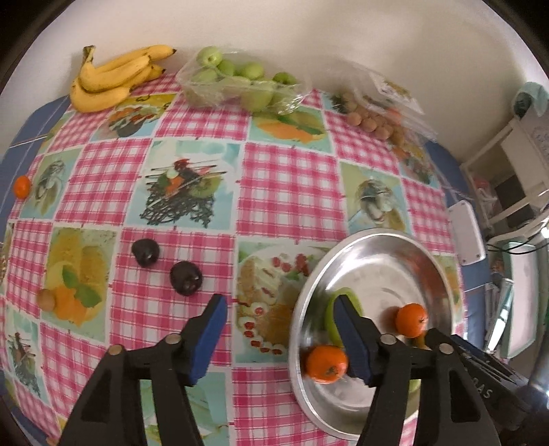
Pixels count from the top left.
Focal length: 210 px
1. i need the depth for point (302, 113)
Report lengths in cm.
about 28.9cm
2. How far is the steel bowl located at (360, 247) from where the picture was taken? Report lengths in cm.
about 20.2cm
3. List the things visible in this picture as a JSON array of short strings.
["bananas", "clear container of green fruits", "clear container of small brown round items", "two dark round fruits", "small orange fruit on the table", "small light brown round item", "metal bowl with green and orange fruits", "patterned tablecloth", "black gripper fingers"]
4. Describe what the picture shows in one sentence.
Black gripper fingers reach over a table with a fruit-patterned, checkered cloth, where a metal bowl holds green and orange fruits and bananas, clear containers of produce and a few loose round items sit around it.
